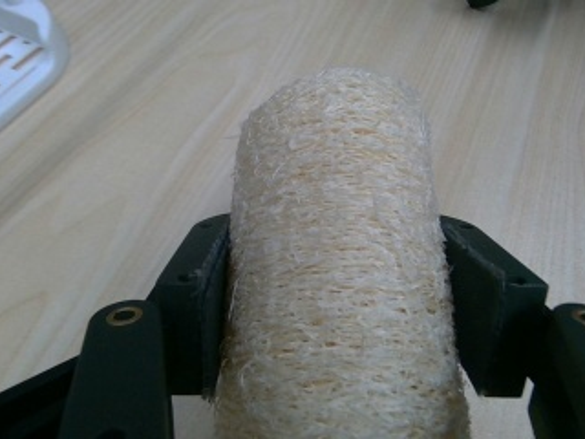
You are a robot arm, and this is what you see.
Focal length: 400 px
How distant is the spot at pixel <379, 350> from the spot at pixel <191, 304>?
A. 0.050 m
B. 0.126 m
C. 0.031 m
D. 0.079 m
=> C
How far off is the spot at pixel <379, 350> from whoever took this picture?
A. 0.053 m
B. 0.027 m
=> A
I need the actual distance from the spot at pixel <516, 352> to the spot at pixel <516, 238>, not the on-screen one.
A. 0.044 m
B. 0.086 m
=> B
The spot at pixel <516, 238> — depth?
A. 0.099 m
B. 0.142 m
=> B
Camera distance of the spot at pixel <476, 63>?
A. 0.186 m
B. 0.112 m
=> A
